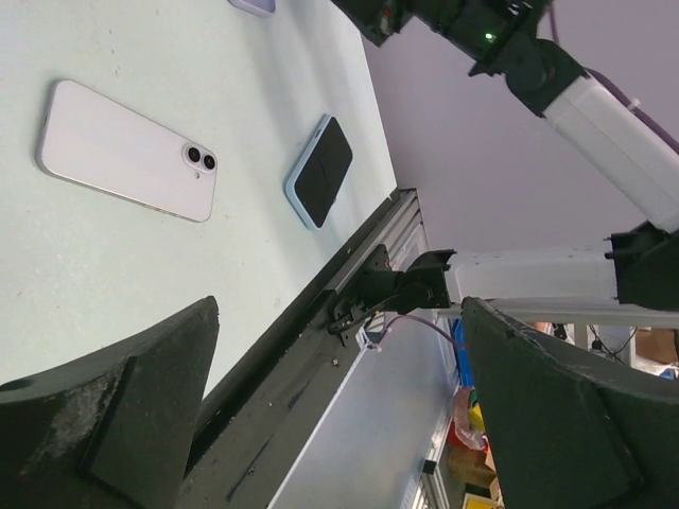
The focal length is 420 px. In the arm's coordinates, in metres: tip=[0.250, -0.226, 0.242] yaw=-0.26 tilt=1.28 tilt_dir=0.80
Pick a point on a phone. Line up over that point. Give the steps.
Phone: at (100, 145)
Spot straight below the gripper: (38, 306)
Gap right in the image: about 0.031 m
Gap up in the image: about 0.119 m
Image right, in the arm's axes = (cos(yaw), sin(yaw)) = (cos(-0.26), sin(-0.26)) = (0.966, -0.257)
Image up, in the arm's axes = (-sin(yaw), cos(yaw)) = (0.257, 0.966)
Move = gap right * image right + gap up * image up = 0.031 * (0.966, -0.257) + 0.119 * (0.257, 0.966) = (0.061, 0.107) m
Goal = tip + move = (0.250, -0.226) + (0.061, 0.107) = (0.311, -0.119) m
Length of the move = sqrt(0.061^2 + 0.107^2) = 0.123 m
Lined up before moving (within 0.02 m)? 0.123 >= 0.02, so no
